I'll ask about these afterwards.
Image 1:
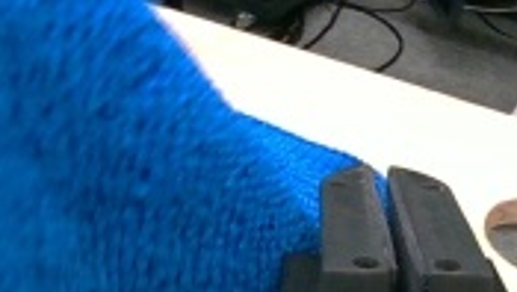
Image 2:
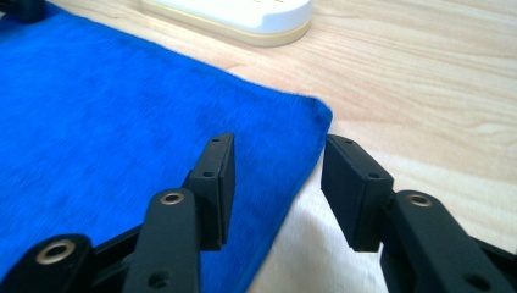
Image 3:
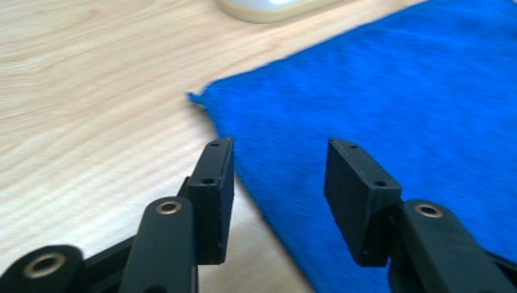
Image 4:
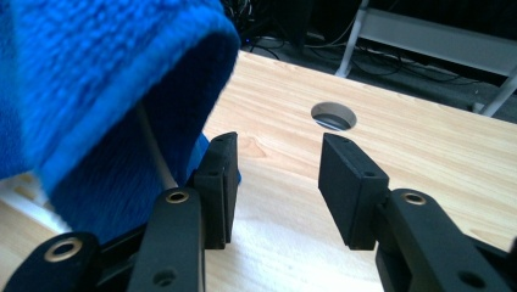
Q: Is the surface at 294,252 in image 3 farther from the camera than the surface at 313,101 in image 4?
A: nope
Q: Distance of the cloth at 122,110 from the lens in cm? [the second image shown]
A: approximately 17 centimetres
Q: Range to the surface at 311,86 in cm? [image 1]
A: approximately 37 centimetres
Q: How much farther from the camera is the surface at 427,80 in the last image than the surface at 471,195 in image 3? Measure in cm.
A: 143 centimetres
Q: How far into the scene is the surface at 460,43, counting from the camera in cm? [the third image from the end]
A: approximately 19 centimetres
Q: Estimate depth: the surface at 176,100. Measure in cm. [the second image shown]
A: approximately 17 centimetres
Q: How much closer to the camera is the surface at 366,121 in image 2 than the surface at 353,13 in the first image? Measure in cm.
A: 163 centimetres
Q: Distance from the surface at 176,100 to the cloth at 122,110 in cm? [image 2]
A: approximately 4 centimetres
